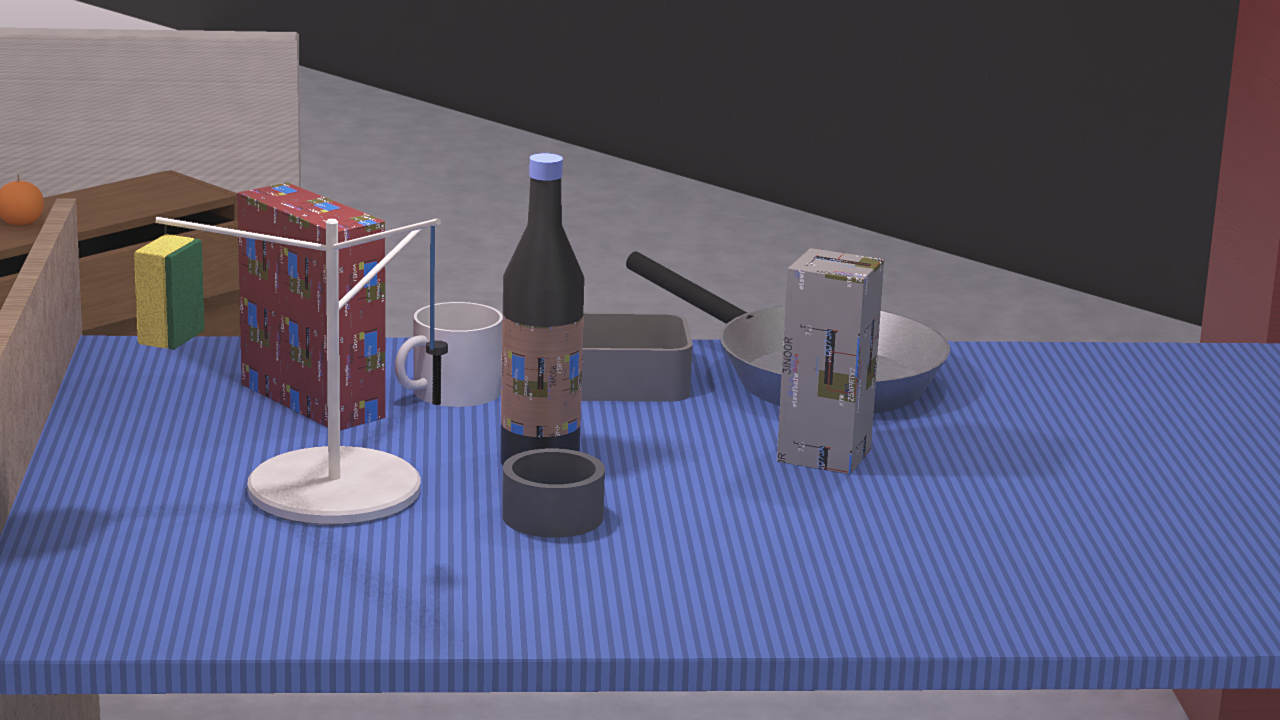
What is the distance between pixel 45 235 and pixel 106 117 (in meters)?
1.898

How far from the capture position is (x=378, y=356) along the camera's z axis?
247.0 centimetres

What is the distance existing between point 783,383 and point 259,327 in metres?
0.537

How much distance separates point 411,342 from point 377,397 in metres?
0.067

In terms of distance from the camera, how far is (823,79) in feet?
17.581

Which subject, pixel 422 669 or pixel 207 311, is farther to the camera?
pixel 207 311

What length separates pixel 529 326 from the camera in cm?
232.3

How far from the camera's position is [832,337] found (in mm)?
2363

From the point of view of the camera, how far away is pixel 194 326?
87.15 inches

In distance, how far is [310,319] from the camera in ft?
8.039

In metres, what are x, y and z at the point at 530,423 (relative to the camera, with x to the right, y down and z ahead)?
(-0.103, 0.060, 2.355)

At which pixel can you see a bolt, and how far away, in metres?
(437, 352), 2.150 metres

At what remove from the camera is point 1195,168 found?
15.678 feet

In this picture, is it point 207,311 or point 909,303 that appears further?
point 909,303

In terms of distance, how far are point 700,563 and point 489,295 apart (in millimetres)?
2723

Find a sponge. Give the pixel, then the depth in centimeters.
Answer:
(169, 291), 216.6 centimeters

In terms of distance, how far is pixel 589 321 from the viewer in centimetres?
264.8

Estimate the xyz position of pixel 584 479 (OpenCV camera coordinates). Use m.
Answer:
(-0.051, 0.110, 2.302)

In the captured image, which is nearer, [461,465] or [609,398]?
[461,465]
